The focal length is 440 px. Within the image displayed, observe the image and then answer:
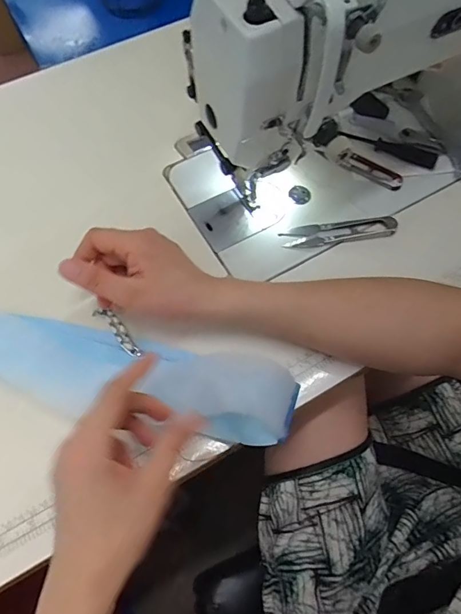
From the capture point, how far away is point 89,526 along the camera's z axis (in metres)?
0.27

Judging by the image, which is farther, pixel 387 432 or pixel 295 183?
pixel 387 432

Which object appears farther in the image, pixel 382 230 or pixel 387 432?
pixel 387 432

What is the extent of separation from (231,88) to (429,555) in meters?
0.47

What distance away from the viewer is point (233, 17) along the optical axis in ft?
0.89

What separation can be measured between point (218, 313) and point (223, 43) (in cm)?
20.0

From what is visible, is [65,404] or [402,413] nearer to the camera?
[65,404]

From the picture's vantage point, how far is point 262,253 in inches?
17.77

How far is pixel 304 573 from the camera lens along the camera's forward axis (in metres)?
0.44

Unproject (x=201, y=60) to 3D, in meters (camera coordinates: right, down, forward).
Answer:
(-0.021, -0.183, 0.326)

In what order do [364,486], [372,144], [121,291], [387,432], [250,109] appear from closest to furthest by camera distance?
[250,109] → [121,291] → [364,486] → [372,144] → [387,432]

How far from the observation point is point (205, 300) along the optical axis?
37.6 cm

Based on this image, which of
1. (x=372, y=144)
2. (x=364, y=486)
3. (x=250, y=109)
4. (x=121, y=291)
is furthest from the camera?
(x=372, y=144)

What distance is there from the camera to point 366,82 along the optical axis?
16.51 inches

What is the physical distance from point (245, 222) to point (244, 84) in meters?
0.18

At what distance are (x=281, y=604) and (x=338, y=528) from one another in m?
0.10

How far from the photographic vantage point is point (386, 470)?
543 millimetres

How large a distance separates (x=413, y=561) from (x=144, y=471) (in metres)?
0.32

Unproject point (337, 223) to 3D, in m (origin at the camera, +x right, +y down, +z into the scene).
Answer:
(0.112, -0.087, 0.457)

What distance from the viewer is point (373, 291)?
37.0cm

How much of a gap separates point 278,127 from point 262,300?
0.14 metres

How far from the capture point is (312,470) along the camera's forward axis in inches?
17.39

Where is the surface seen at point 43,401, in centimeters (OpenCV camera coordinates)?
(-16.2, 8.2, 38.0)
